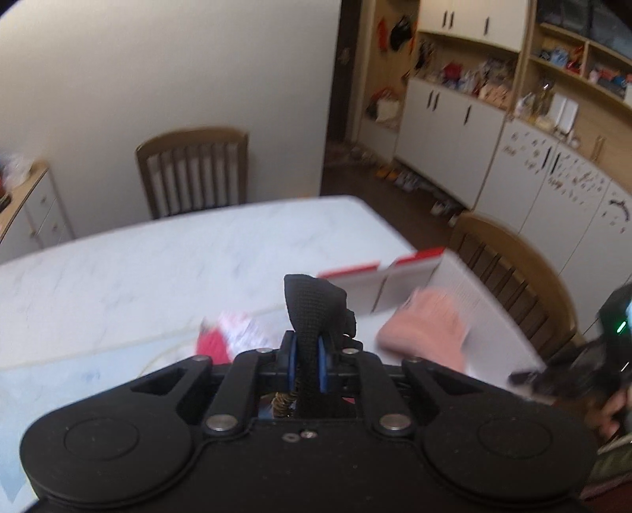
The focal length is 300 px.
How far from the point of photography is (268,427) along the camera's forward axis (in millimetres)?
59

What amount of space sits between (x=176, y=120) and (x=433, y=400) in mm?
1245

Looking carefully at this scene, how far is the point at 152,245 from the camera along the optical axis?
1.707 ft

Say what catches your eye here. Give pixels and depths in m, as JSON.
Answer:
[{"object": "glove", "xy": [313, 306], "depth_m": 0.128}, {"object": "box", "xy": [399, 265], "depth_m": 0.386}, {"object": "red plush", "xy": [211, 345], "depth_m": 0.294}, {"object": "table", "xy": [138, 264], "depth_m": 0.479}]

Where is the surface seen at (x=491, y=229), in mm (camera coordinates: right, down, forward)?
(473, -99, 661)

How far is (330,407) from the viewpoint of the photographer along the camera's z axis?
12.0 centimetres

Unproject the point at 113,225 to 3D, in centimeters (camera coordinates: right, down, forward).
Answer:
(-90.8, -19.6, 113.2)

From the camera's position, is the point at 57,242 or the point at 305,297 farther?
the point at 57,242

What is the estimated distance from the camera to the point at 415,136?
2.26 meters

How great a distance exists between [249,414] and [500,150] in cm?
214.2

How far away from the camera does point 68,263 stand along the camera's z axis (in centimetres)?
45.9

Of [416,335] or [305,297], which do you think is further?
[416,335]

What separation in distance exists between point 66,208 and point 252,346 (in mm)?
1255

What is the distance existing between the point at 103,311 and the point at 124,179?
899 mm

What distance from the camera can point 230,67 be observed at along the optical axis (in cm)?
93.0

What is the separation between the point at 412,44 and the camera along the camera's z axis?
1929mm

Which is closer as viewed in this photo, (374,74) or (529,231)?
(529,231)

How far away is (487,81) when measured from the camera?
1626mm
